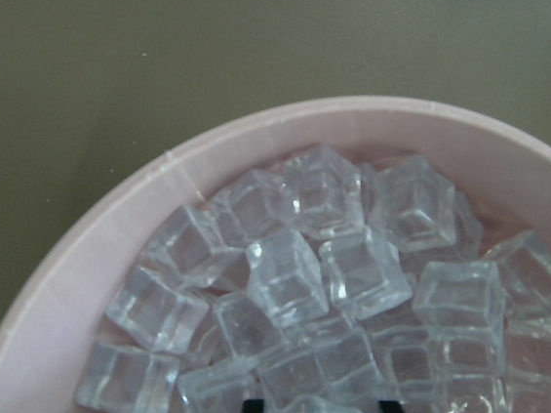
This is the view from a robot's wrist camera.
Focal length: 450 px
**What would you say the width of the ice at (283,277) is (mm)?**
25 millimeters

